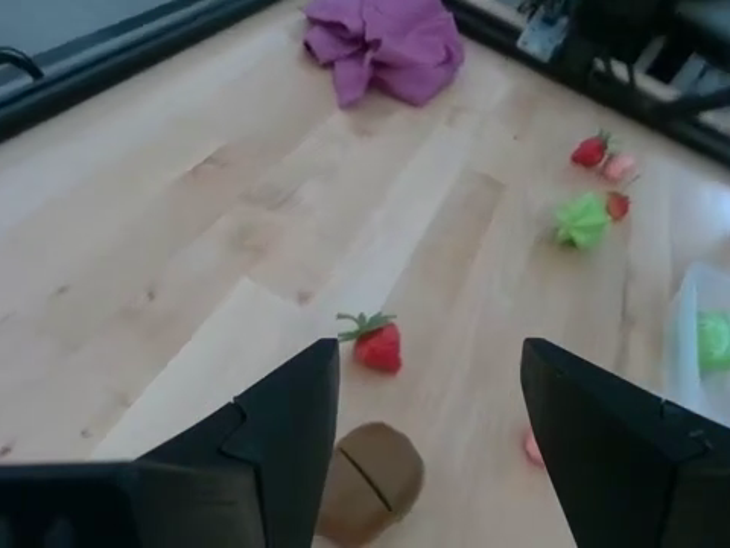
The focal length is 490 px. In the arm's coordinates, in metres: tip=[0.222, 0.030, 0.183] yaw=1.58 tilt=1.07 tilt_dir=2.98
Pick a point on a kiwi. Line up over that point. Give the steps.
Kiwi: at (373, 480)
Spot straight below the gripper: (303, 547)
Offset right in the picture ≈ 0.025 m
Offset up in the picture ≈ 0.023 m
Picture right, in the arm's axes = (cos(yaw), sin(yaw)) = (cos(1.58), sin(1.58)) = (-0.009, 1.000)
Picture up, in the arm's axes = (-sin(yaw), cos(yaw)) = (-1.000, -0.009)
Move = offset right × picture right + offset up × picture up = 0.025 × (-0.009, 1.000) + 0.023 × (-1.000, -0.009) = (-0.023, 0.025) m
Goal = tip + move = (0.222, 0.030) + (-0.023, 0.025) = (0.199, 0.055) m
Distance to move = √((-0.023)² + 0.025²) = 0.034 m
Already lined up (within 0.02 m)? 0.034 ≥ 0.02, so no
